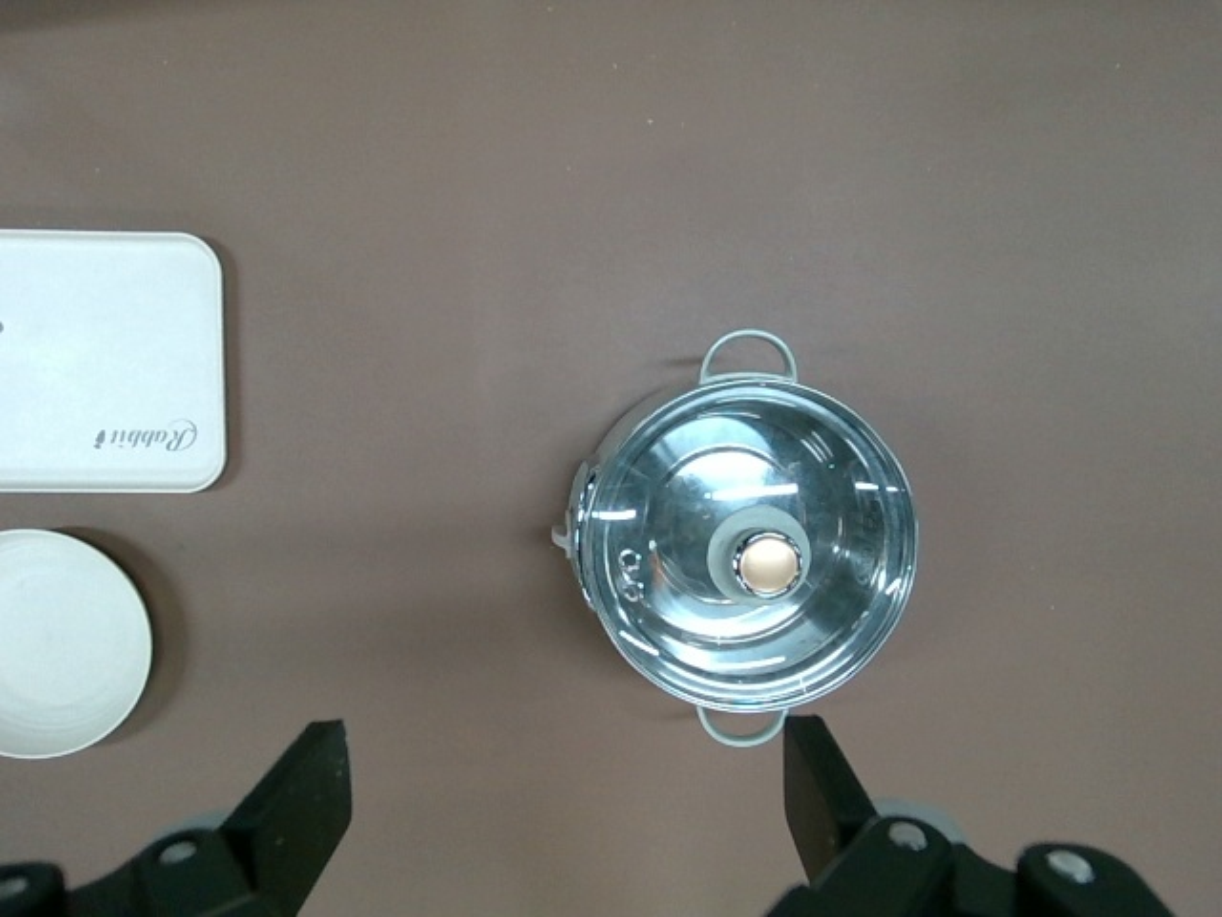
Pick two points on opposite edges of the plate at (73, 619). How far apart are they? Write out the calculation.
Real span ≈ 18.4 cm
Edge pixels: (76, 539), (76, 749)
Span in the image = 749 - 539 = 210 px
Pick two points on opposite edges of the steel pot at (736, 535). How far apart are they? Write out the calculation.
Real span ≈ 23.9 cm
Edge pixels: (625, 658), (862, 422)
Span in the image = √((862 - 625)² + (658 - 422)²) = 334 px
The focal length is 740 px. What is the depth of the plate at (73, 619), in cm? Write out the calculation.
Distance = focal length · real span / span in the image = 740 · 18.4 / 210 = 64.8 cm
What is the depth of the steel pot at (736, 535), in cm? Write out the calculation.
Distance = focal length · real span / span in the image = 740 · 23.9 / 334 = 53.0 cm
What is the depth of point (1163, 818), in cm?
69.8
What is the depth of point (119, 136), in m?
0.62
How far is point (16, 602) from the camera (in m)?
0.64
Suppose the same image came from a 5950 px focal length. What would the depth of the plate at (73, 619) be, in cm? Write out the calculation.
Distance = focal length · real span / span in the image = 5950 · 18.4 / 210 = 521.3 cm
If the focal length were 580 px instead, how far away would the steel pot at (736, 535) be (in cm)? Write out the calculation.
Distance = focal length · real span / span in the image = 580 · 23.9 / 334 = 41.5 cm
